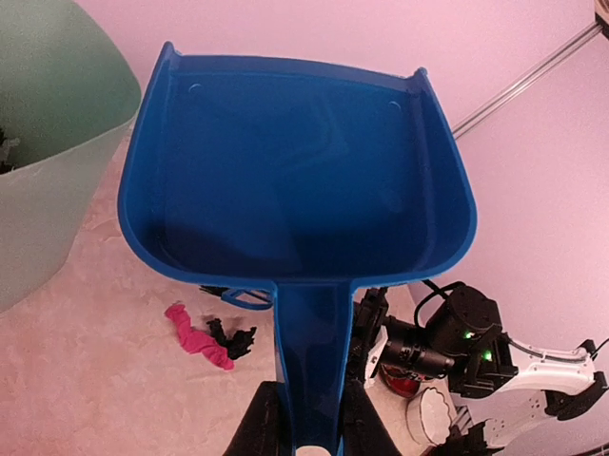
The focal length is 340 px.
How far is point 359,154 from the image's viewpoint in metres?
0.13

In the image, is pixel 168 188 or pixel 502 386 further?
pixel 502 386

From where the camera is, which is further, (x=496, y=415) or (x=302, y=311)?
(x=496, y=415)

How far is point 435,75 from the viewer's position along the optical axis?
2.220 feet

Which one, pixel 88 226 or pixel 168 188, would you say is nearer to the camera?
pixel 168 188

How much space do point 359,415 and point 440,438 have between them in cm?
72.2

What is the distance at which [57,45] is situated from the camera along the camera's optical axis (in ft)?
0.74

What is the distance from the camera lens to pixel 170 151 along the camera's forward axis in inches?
4.56

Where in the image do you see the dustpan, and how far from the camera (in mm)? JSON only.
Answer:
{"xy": [295, 180], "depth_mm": 120}

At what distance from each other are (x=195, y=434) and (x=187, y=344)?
11.9cm

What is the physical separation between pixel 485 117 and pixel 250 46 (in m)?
0.72

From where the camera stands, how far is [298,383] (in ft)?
0.25

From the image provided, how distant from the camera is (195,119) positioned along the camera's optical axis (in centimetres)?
12.1

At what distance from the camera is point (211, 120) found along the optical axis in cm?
12.2

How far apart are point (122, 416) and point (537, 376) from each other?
513 mm

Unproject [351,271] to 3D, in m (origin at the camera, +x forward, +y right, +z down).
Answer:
(0.114, 0.016, 0.015)

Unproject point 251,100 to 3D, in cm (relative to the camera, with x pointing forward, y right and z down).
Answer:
(12.7, -2.1, -5.1)

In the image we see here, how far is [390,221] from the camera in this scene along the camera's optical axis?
4.76 inches
